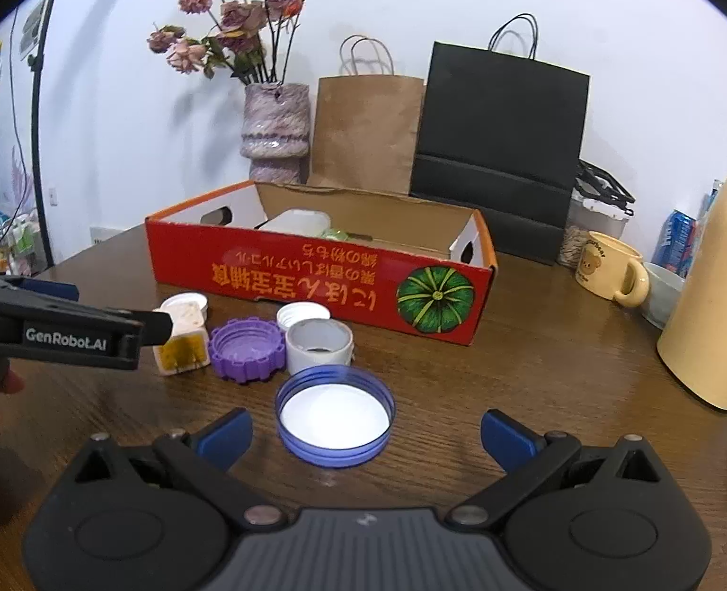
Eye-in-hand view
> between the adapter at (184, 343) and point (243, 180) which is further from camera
point (243, 180)
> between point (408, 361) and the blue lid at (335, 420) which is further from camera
point (408, 361)
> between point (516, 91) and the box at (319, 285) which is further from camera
point (516, 91)
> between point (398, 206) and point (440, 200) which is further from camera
point (440, 200)
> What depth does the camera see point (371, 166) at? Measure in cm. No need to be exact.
60 cm
